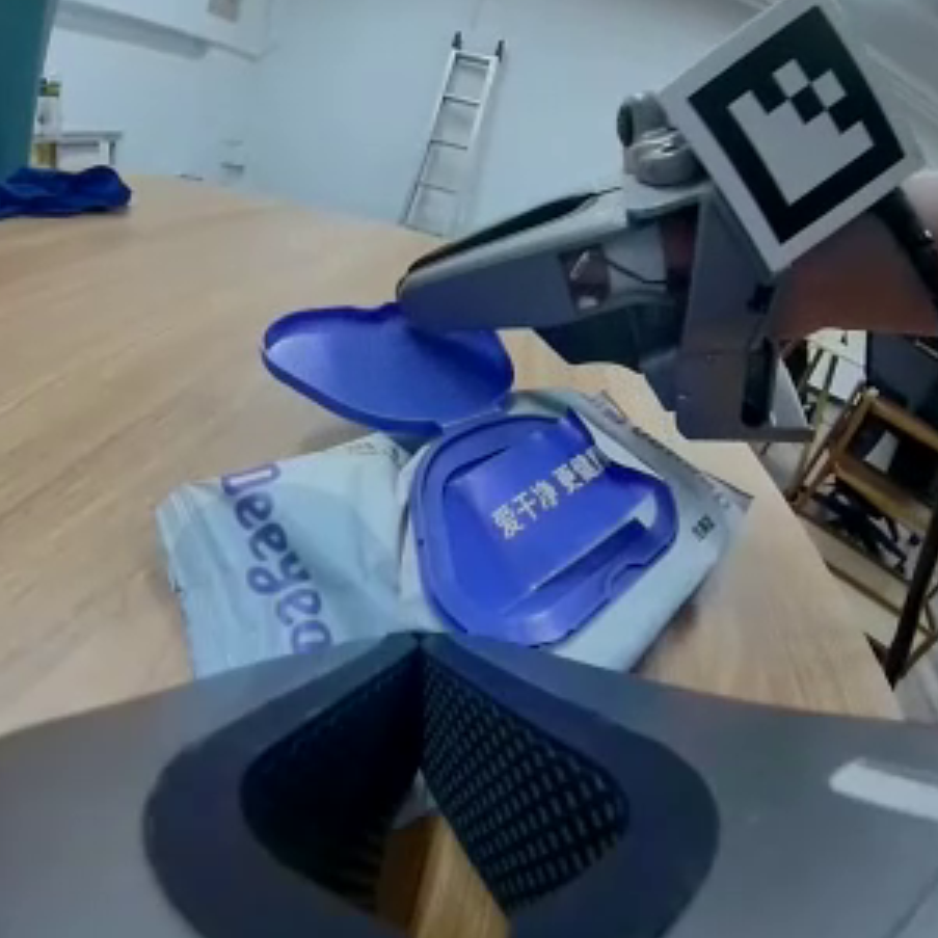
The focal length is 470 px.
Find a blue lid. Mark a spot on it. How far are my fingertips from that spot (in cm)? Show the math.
Where the fingertips would meet: at (446, 618), depth ≈ 11.0 cm
Blue lid: at (378, 369), depth ≈ 18.0 cm
Ahead = object depth − fingertip depth = 18.0 − 11.0 = 7.0 cm
Right of the fingertips ≈ -2.2 cm
Down from the fingertips ≈ -6.6 cm
Distance = √(ahead² + right² + down²) = √(7.0² + (-2.2)² + (-6.6)²) = 9.9 cm
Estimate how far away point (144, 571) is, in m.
0.118
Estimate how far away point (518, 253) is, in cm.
16.0
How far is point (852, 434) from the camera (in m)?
1.629
